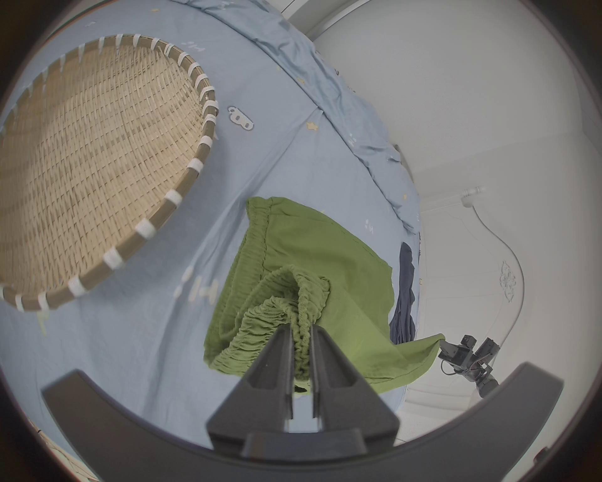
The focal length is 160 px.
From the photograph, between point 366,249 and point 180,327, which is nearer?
point 180,327

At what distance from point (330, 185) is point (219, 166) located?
23.2 cm

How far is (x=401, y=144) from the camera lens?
122.5 centimetres

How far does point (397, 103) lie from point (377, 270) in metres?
1.435

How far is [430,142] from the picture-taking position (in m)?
1.093

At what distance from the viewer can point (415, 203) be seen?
0.748m

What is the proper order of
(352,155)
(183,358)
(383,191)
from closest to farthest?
(183,358) → (352,155) → (383,191)

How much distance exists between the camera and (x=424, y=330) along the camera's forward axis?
27.90 inches

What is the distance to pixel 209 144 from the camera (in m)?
0.105

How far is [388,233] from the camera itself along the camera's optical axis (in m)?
0.548

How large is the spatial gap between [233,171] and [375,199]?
471 mm

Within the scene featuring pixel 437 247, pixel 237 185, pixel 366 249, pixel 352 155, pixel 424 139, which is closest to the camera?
pixel 237 185

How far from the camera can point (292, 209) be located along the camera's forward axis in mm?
229

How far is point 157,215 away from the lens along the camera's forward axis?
7.8 centimetres

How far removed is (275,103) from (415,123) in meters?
1.472

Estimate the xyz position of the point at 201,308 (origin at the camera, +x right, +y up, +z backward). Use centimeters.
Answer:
(-10.3, -6.9, -14.5)

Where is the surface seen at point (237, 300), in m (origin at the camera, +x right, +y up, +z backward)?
(-0.063, -0.059, -0.150)

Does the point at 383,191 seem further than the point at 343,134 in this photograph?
Yes

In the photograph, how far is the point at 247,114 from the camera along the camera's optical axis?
22.0cm

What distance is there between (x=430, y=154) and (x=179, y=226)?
190.7cm

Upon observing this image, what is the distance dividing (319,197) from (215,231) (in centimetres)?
20.4

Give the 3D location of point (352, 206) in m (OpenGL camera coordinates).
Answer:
(0.129, 0.085, -0.389)

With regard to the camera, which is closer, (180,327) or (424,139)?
(180,327)
